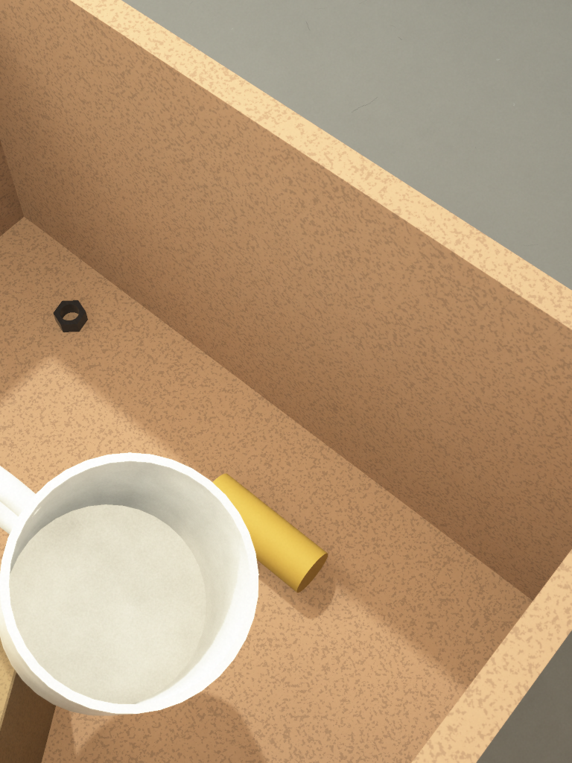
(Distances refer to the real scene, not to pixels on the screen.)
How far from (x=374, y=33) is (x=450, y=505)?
0.365 meters

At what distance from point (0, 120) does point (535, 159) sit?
1.084ft

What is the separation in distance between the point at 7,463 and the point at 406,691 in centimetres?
23.8

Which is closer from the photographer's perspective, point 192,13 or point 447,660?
point 447,660

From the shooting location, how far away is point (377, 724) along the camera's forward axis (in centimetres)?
51.8

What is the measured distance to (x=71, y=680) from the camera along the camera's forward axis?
441 mm

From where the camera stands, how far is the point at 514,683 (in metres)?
0.313

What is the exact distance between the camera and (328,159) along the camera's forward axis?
406 millimetres

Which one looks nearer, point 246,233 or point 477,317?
point 477,317

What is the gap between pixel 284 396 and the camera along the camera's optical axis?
58.3 cm

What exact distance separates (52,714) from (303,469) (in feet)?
0.578

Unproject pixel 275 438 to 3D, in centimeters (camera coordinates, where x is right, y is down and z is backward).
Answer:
(-0.5, 3.1, -59.1)

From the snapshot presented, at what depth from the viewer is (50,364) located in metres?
0.611

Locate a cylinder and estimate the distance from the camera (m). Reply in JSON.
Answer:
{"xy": [275, 537], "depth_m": 0.537}

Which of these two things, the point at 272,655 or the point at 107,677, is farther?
the point at 272,655

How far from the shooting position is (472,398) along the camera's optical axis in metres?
0.449

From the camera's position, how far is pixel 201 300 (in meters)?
0.568

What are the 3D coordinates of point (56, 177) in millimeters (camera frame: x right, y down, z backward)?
(-123, -109, -583)
